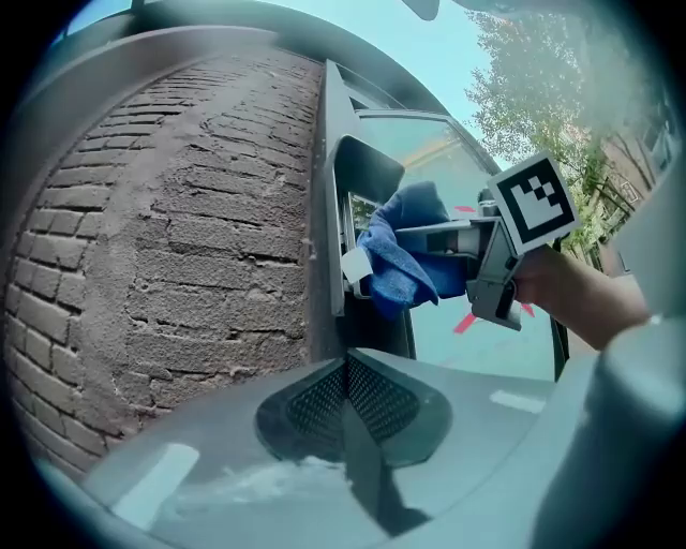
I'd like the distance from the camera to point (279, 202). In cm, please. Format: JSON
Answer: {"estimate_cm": 32.7}
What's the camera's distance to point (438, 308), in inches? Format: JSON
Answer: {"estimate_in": 17.4}
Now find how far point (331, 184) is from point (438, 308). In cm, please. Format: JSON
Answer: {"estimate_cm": 44.7}
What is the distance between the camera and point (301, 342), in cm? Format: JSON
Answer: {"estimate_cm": 26.3}
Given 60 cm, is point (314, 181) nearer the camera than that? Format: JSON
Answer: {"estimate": true}
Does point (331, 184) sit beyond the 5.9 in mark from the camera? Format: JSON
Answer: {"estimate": true}
